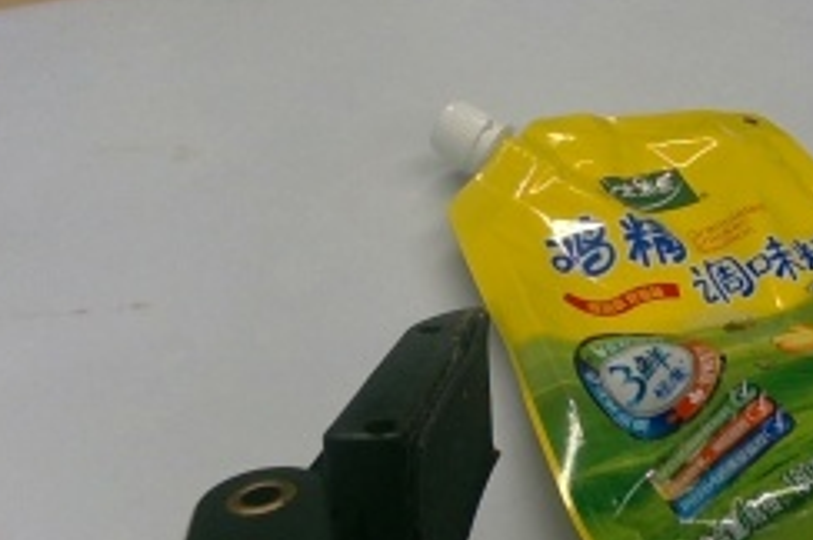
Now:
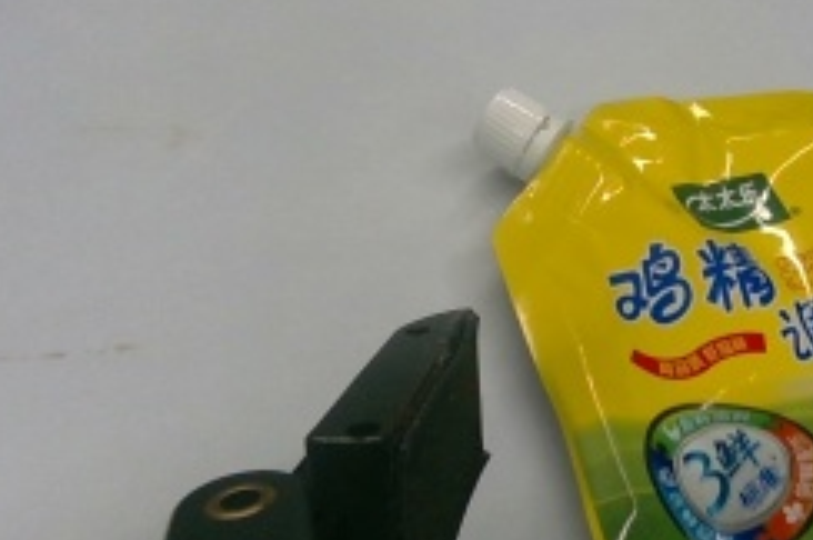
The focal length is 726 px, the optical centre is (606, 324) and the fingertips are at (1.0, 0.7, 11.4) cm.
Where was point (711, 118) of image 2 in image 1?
[633, 129]
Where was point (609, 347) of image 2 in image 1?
[546, 290]
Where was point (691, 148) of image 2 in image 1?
[616, 151]
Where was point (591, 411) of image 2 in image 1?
[529, 331]
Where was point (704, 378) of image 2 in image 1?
[627, 315]
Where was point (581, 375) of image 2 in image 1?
[522, 308]
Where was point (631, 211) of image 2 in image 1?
[563, 194]
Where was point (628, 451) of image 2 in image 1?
[559, 357]
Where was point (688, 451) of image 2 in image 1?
[612, 365]
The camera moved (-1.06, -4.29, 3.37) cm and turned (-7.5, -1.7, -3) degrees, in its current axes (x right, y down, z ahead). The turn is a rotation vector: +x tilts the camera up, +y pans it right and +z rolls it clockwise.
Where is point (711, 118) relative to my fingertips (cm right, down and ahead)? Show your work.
Match in image 1: (633, 129)
Lens distortion: small
With the camera's turn undone = (633, 129) rotated by (7.5, 1.7, 3) degrees = (670, 25)
Shift in y = 25 − 118 = -93 px
Pixels from centre = 25 − 324 = -299 px
Depth = (focal length × move down − pixels from centre × move ahead) / shift = (726 × (-4.29) − (-299) × 3.37) / (-93) = (-3114.54 − (-1007.63)) / (-93) = -2106.91 / (-93) = 22.7 cm
Right of the camera = (x − centre x) × depth / focal length = (711 − 606) × 22.7 / 726 = 3.3 cm
Down from the camera = (y − centre y) × depth / focal length = (118 − 324) × 22.7 / 726 = -6.4 cm
Offset = (right, down, depth) − fingertips = (3.3, -6.4, 22.7) − (1.0, 0.7, 11.4) = (2.3, -7.1, 11.3) cm
Would the fingertips close on that exact spot? no
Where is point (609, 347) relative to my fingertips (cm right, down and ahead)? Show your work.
Match in image 1: (546, 290)
Lens distortion: small
With the camera's turn undone = (546, 290) rotated by (7.5, 1.7, 3) degrees = (571, 191)
Shift in y = 191 − 347 = -156 px
Pixels from centre = 191 − 324 = -133 px
Depth = (focal length × move down − pixels from centre × move ahead) / shift = (726 × (-4.29) − (-133) × 3.37) / (-156) = (-3114.54 − (-448.21)) / (-156) = -2666.33 / (-156) = 17.1 cm
Right of the camera = (x − centre x) × depth / focal length = (609 − 606) × 17.1 / 726 = 0.1 cm
Down from the camera = (y − centre y) × depth / focal length = (347 − 324) × 17.1 / 726 = 0.5 cm
Offset = (right, down, depth) − fingertips = (0.1, 0.5, 17.1) − (1.0, 0.7, 11.4) = (-0.9, -0.2, 5.7) cm
Would the fingertips close on that exact spot? no
